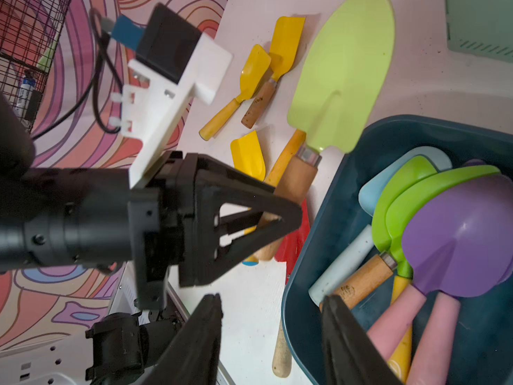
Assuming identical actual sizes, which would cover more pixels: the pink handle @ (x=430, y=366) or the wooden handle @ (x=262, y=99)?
the pink handle
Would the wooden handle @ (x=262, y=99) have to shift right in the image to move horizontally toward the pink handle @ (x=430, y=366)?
yes
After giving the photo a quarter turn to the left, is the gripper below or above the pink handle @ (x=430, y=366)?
below
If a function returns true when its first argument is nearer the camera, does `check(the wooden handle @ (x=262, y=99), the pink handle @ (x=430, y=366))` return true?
no
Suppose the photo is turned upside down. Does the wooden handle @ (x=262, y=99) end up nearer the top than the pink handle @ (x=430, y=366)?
no
